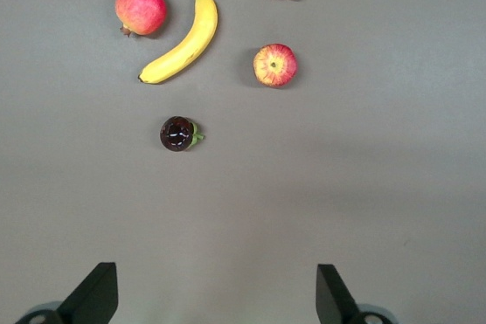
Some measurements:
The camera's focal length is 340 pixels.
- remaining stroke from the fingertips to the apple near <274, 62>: 39.4 centimeters
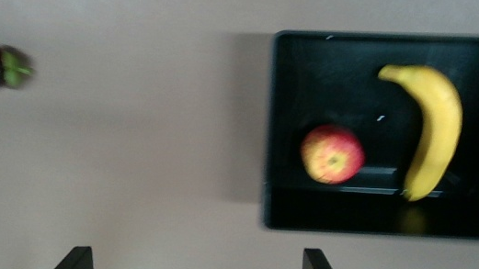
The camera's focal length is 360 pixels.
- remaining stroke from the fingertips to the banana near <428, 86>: 28.2 centimeters
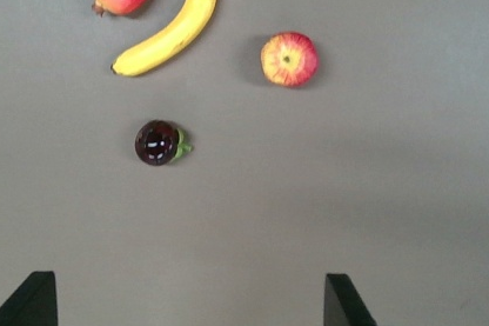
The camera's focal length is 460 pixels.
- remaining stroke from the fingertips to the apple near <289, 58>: 40.3 centimeters
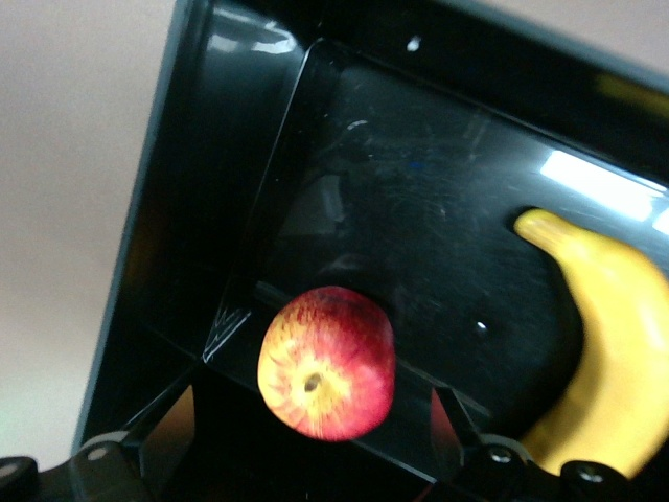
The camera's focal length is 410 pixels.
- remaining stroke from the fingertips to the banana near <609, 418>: 2.4 centimeters
